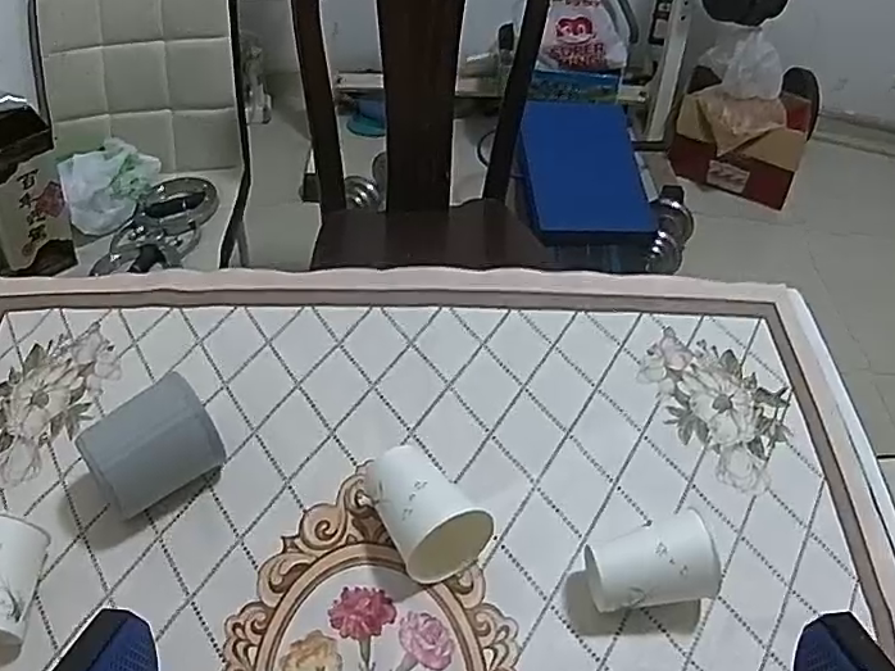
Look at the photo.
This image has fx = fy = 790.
If things can only be pushed leftward in the camera's view, which of the white paper cup at (432, 521) or the grey cup at (148, 445) should be pushed to widen the gap between them? The grey cup
Hauling the grey cup at (148, 445) over to the white paper cup at (432, 521), which side of the grey cup at (148, 445) is the trailing side, right or left? Left
